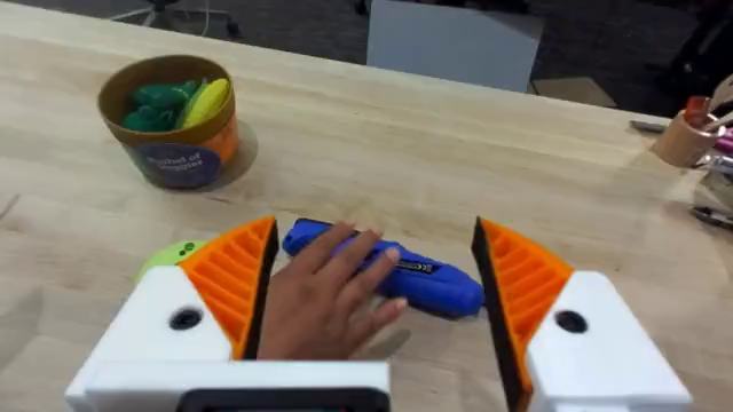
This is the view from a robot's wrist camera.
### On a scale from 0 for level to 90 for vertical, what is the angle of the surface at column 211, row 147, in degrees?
89°.

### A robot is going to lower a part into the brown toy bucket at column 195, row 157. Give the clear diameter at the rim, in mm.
130 millimetres.

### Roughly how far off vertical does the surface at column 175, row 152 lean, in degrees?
4°.

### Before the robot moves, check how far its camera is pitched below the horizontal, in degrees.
61°.

